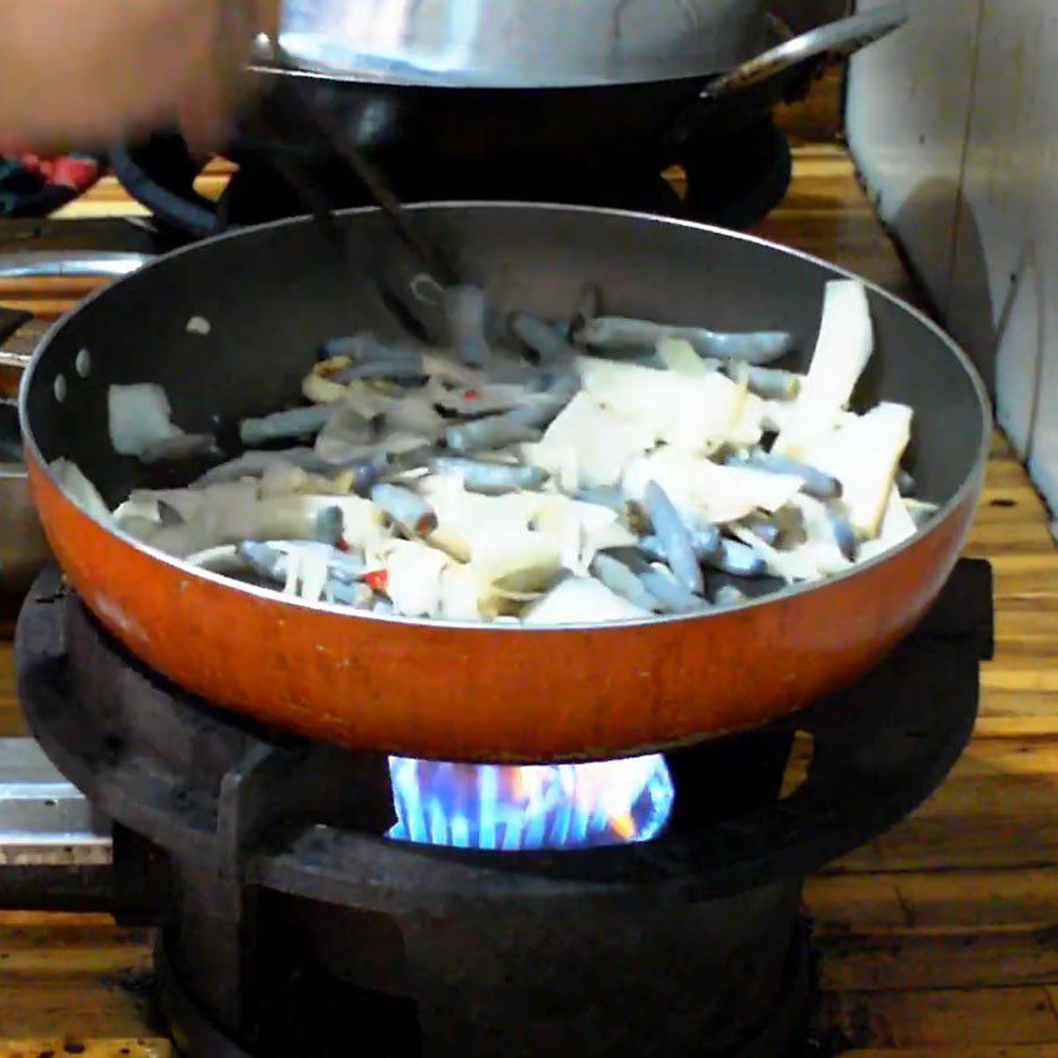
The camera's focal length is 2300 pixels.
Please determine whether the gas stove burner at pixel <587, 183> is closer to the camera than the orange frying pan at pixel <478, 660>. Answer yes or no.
no
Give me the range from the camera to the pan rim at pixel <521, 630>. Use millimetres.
It's roughly 634 millimetres from the lens.
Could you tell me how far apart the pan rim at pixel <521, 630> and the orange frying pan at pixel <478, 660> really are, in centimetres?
The distance is about 1.6 centimetres.
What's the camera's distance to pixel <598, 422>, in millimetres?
801 millimetres from the camera.
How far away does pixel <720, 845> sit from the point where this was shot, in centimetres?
67.6 centimetres.
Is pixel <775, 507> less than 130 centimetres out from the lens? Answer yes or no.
yes
